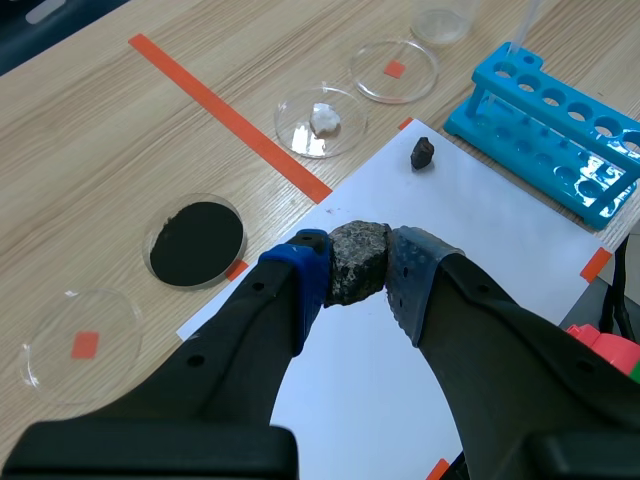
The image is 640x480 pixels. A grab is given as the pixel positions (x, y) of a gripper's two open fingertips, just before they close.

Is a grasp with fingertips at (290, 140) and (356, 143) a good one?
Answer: No

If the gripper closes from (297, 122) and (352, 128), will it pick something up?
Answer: Yes

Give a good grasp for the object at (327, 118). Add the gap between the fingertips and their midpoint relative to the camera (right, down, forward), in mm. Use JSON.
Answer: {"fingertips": [[300, 123], [349, 120]], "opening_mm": 48, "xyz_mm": [2, -122, 382]}

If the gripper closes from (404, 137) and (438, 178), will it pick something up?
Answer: Yes

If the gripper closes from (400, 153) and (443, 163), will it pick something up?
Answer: Yes

